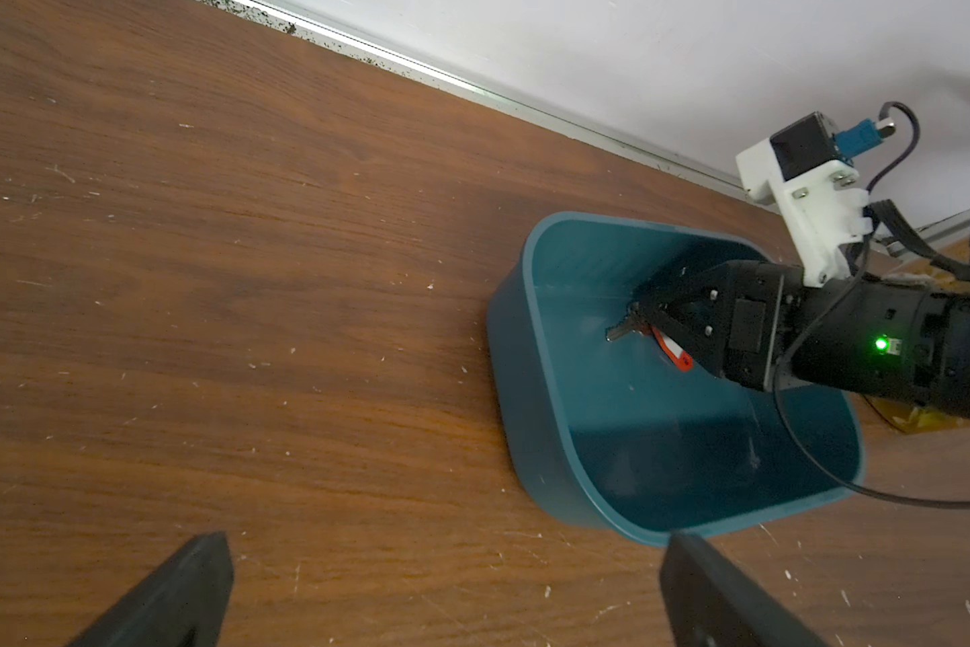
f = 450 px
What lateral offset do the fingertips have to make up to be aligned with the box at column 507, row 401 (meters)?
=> 0.039 m right
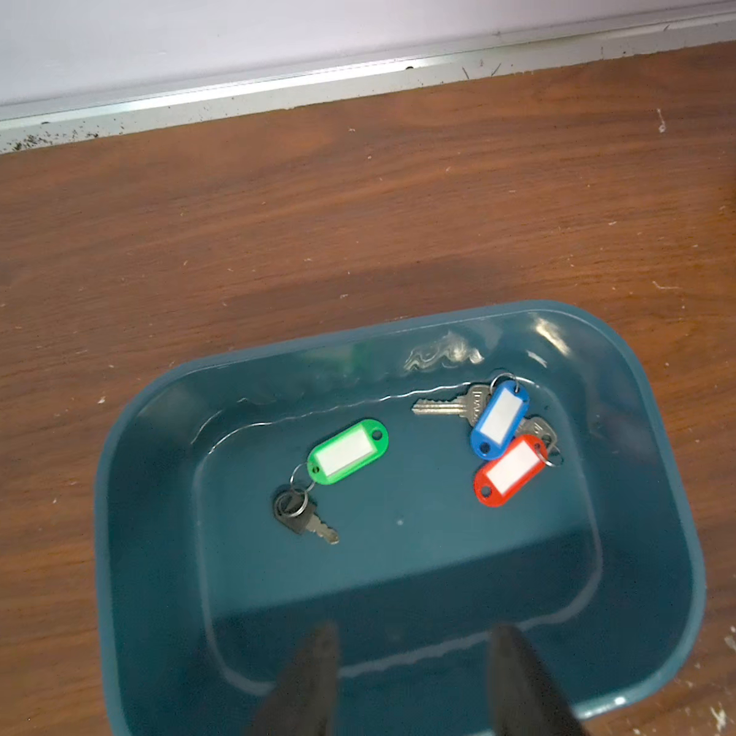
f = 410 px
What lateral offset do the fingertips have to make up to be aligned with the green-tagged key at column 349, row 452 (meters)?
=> 0.030 m left
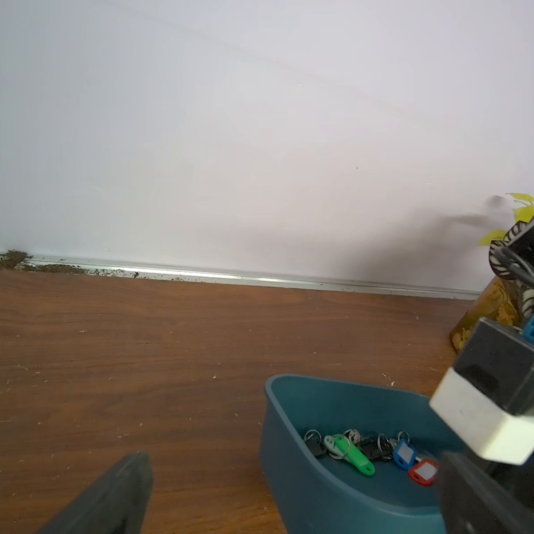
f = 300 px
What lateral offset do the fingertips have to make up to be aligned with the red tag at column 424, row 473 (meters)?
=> 0.140 m right
